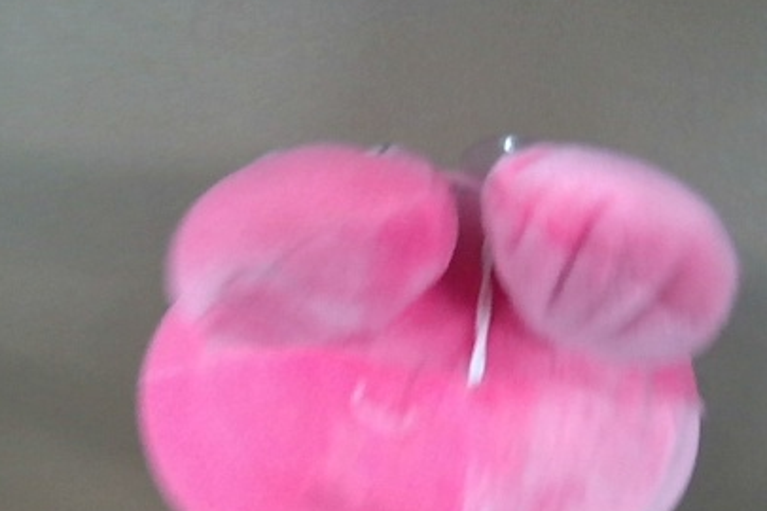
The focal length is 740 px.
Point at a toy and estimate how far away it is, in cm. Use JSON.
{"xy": [421, 409], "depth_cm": 17.3}
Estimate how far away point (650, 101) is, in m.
0.291
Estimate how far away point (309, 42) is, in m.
0.284
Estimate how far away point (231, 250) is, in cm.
13.1
